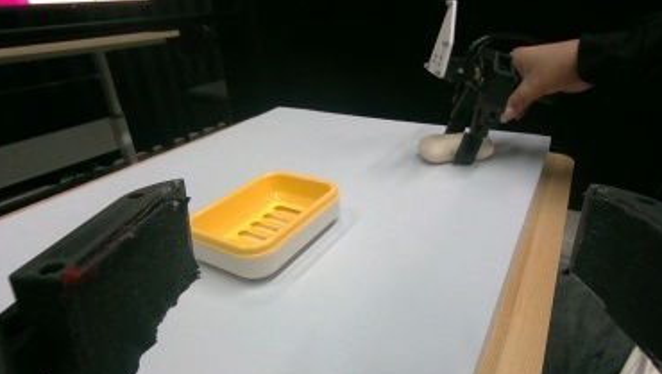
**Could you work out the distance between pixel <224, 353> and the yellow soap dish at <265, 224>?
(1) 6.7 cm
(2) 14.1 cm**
(2) 14.1 cm

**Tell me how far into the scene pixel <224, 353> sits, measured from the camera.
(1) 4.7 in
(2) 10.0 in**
(2) 10.0 in

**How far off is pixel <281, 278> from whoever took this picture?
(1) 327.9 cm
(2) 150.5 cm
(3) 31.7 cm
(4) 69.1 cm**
(3) 31.7 cm

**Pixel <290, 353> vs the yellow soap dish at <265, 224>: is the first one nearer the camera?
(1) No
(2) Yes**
(2) Yes

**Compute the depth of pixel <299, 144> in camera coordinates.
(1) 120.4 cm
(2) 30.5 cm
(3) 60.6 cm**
(3) 60.6 cm

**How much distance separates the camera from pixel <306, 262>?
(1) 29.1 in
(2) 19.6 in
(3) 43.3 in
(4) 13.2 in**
(4) 13.2 in

